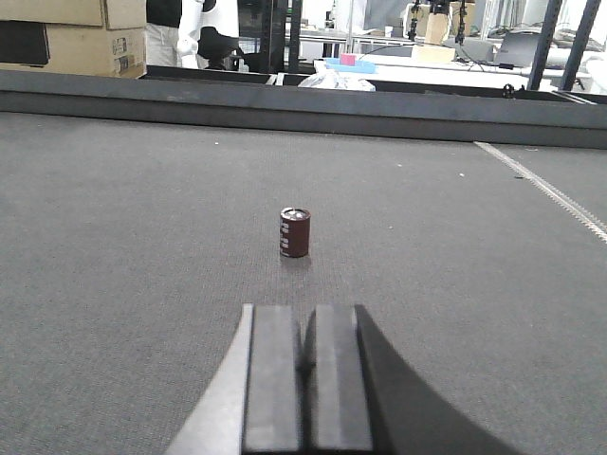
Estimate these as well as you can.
I'm checking: the surface at 35,238 further than 10 inches from the camera? (Y/N) Y
What's the distance from my viewpoint to the cylindrical capacitor? Tell me briefly. Somewhere near 17.6 inches.
which is deeper the long black rail at 285,94 or the surface at 568,205
Answer in a sentence. The long black rail at 285,94 is farther.
